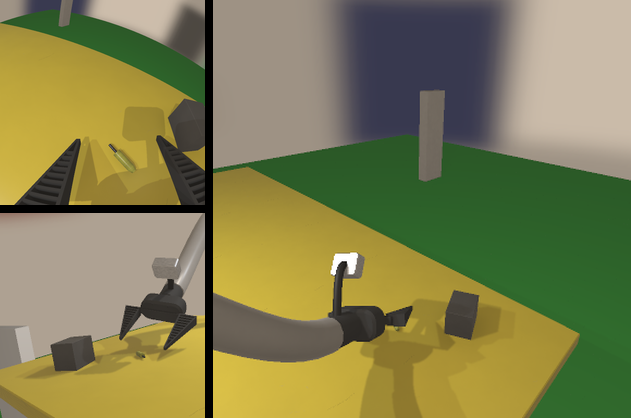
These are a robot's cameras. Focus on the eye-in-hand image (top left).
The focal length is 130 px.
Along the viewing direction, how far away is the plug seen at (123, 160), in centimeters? 14.6 cm
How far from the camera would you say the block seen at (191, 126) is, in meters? 0.160 m
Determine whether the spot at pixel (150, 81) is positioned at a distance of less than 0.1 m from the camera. nope
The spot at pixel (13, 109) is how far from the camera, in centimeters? 16.7 cm
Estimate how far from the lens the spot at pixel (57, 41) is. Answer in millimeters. 341 mm
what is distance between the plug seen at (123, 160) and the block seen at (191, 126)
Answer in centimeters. 11.4 cm
